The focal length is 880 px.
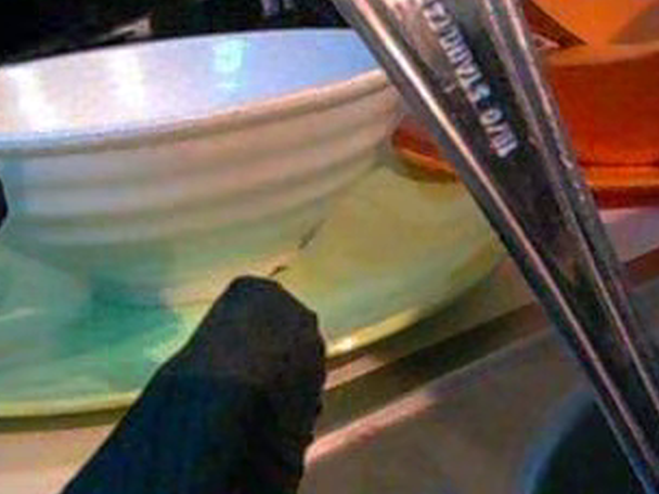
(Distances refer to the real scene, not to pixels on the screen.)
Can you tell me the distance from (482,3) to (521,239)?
0.025m

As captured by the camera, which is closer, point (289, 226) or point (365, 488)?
point (365, 488)

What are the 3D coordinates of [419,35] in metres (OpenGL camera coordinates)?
(0.009, 0.021, -0.086)

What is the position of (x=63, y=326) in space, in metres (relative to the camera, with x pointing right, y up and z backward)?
(-0.078, -0.024, -0.275)

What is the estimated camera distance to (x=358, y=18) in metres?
0.086

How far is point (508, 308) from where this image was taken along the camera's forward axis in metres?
0.244

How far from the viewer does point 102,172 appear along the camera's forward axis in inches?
8.16

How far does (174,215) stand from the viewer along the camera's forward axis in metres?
0.221

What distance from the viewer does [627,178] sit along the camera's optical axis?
0.324 meters

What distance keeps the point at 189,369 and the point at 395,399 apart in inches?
5.43

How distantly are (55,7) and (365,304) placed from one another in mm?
151

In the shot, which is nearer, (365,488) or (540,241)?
(540,241)

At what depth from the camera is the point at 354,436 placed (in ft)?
0.685

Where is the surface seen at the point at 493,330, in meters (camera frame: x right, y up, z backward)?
(0.046, -0.023, -0.236)

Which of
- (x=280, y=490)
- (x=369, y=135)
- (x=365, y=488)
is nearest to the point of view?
(x=280, y=490)

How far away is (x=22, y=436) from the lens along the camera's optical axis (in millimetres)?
231

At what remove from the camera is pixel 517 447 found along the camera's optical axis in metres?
0.198

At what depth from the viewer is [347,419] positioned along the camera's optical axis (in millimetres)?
212

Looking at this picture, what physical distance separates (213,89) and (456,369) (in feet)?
0.516

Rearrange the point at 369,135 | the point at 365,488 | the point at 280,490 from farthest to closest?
the point at 369,135, the point at 365,488, the point at 280,490

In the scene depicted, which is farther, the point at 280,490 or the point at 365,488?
the point at 365,488

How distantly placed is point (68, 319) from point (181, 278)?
0.163ft

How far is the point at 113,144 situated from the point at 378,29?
0.127m
